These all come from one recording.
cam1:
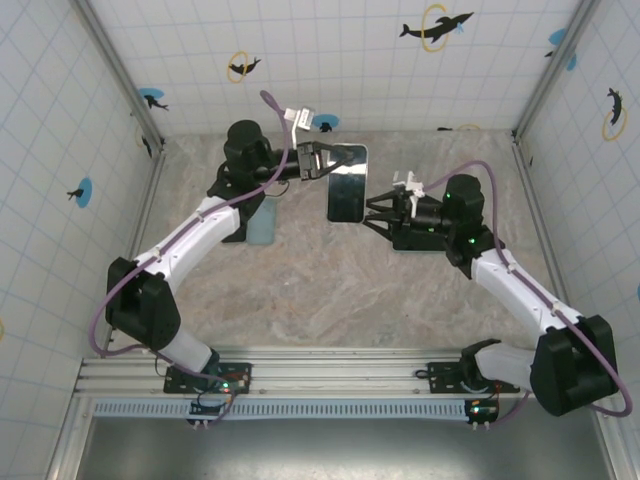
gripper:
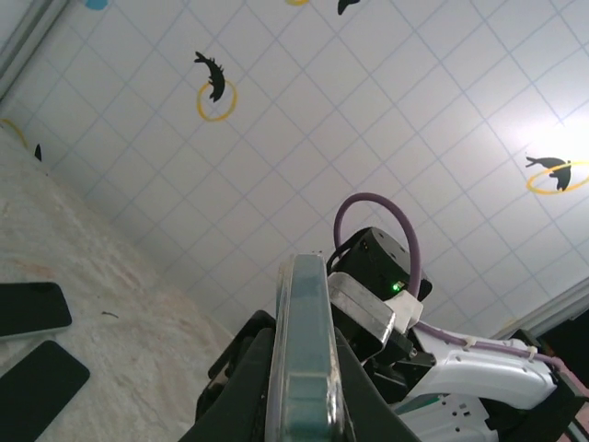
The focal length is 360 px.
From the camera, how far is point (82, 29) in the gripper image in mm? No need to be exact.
Roughly 614 millimeters.
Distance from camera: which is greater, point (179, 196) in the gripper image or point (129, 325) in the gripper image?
Point (179, 196) in the gripper image.
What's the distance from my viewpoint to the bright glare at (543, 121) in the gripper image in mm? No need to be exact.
Roughly 623 millimeters.
